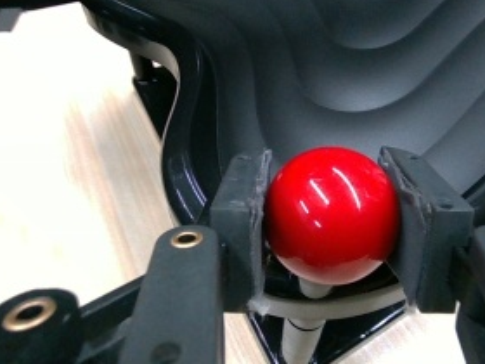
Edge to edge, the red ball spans 3 cm.
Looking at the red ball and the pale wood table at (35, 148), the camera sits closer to the red ball.
